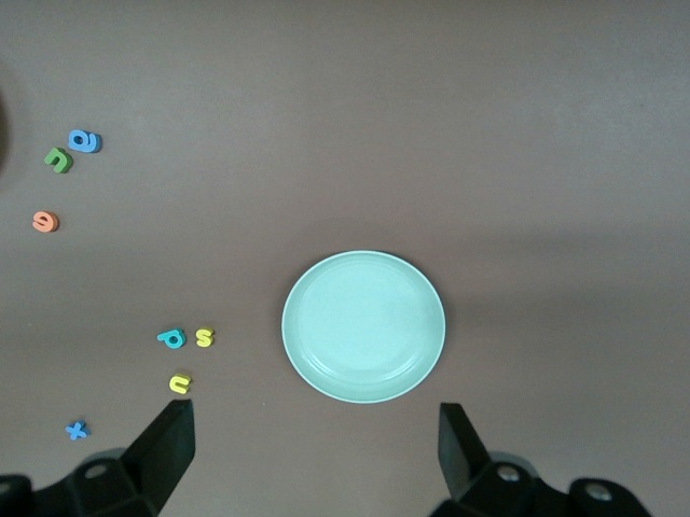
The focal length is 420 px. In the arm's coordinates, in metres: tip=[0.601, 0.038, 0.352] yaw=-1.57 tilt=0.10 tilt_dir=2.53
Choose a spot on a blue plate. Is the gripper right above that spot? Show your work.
Blue plate: at (362, 315)
Where the gripper would land: (351, 254)
Gap right in the image ≈ 0.012 m
Gap up in the image ≈ -0.080 m
Image right, in the arm's axes = (cos(yaw), sin(yaw)) = (cos(-1.57), sin(-1.57)) = (0.001, -1.000)
Image up, in the arm's axes = (-sin(yaw), cos(yaw)) = (1.000, 0.001)
Move = gap right × image right + gap up × image up = 0.012 × (0.001, -1.000) + (-0.080) × (1.000, 0.001) = (-0.080, -0.012) m
Target = tip + move = (0.601, 0.038) + (-0.080, -0.012) = (0.521, 0.026) m
Length of the move = √((-0.080)² + (-0.012)²) = 0.081 m
Lined up (within 0.02 m)? 0.081 ≥ 0.02, so no
